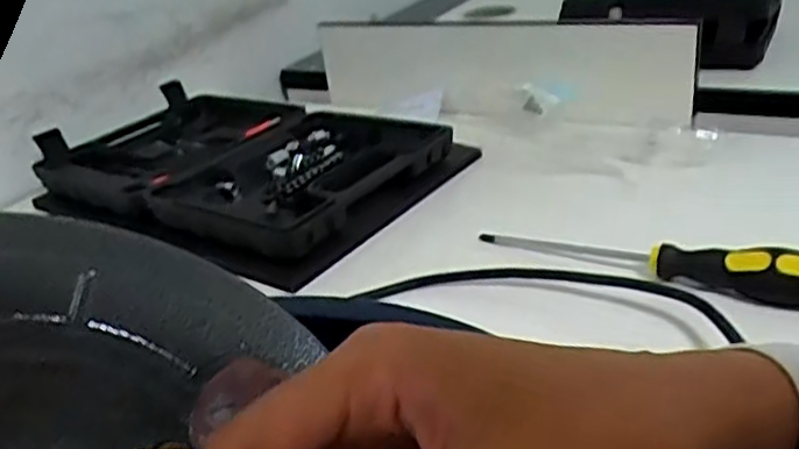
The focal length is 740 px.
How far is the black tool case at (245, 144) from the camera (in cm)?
68.0
